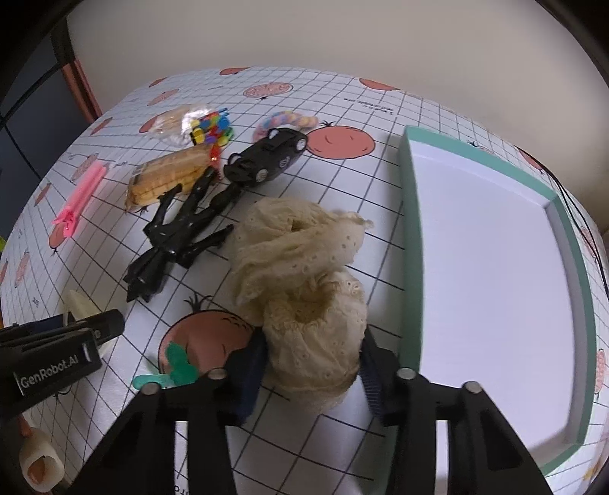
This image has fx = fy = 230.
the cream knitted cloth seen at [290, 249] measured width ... 6 centimetres
